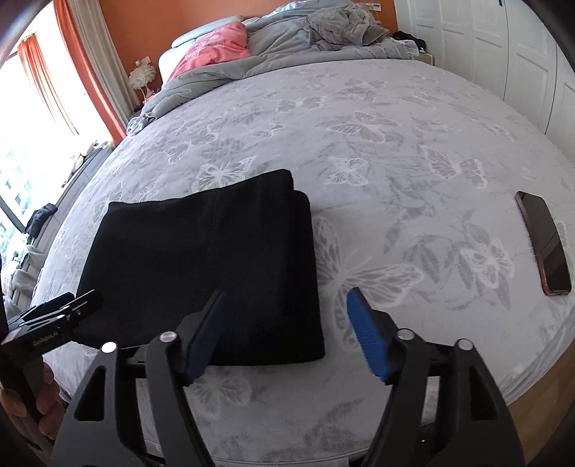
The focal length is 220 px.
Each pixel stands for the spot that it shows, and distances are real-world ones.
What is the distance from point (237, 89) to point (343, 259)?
2.869ft

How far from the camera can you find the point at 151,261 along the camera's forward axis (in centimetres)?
18.0

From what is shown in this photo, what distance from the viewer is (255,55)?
3.149 feet

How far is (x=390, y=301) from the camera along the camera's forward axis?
0.542ft

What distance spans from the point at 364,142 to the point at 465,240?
21.4 cm

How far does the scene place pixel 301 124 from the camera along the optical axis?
0.395 m

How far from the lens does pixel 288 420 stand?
0.402 feet

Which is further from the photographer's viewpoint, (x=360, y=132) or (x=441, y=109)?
(x=441, y=109)

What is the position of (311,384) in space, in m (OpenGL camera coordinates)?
(0.019, -0.115, -0.138)

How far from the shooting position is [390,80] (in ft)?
1.774

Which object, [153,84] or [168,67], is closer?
[168,67]

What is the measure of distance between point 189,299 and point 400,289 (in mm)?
173

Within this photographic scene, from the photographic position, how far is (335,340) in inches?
6.16

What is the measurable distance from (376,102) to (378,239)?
0.392 meters

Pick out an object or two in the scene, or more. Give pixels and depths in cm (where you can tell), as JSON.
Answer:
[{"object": "pink pillow", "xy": [212, 50], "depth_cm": 88.0}, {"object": "dark phone", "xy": [543, 244]}]

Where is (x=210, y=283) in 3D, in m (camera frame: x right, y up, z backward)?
(-0.057, -0.038, -0.156)

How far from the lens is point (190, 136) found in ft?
1.646

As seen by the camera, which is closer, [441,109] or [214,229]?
[214,229]
